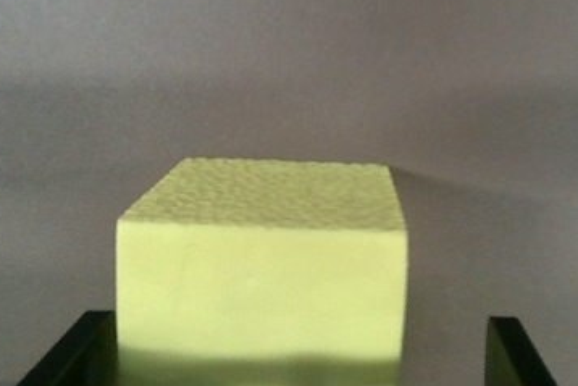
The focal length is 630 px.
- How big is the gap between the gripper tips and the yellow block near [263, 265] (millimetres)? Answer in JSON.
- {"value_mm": 49}
